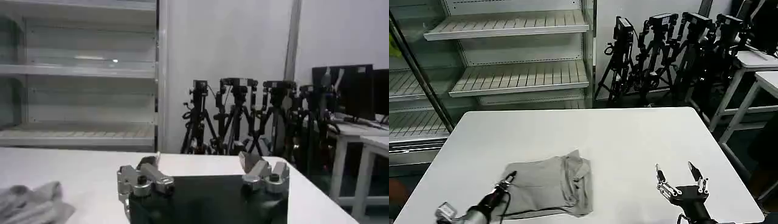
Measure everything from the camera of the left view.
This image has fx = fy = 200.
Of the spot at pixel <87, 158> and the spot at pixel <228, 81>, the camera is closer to the spot at pixel <87, 158>.
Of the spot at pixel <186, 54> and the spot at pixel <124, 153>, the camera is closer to the spot at pixel <124, 153>.
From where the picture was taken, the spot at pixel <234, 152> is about 1.3 metres away.
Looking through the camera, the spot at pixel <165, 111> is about 1.5 metres away.
